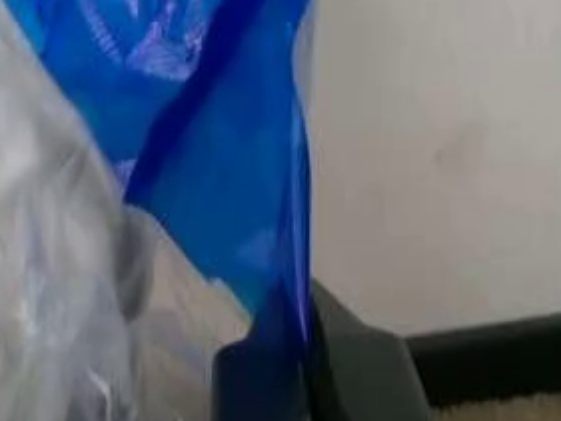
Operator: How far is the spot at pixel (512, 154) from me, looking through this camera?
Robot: About 16.4 inches
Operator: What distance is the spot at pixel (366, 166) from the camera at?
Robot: About 16.2 inches
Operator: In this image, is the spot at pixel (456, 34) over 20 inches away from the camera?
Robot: No
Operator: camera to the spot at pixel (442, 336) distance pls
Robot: About 18.2 inches
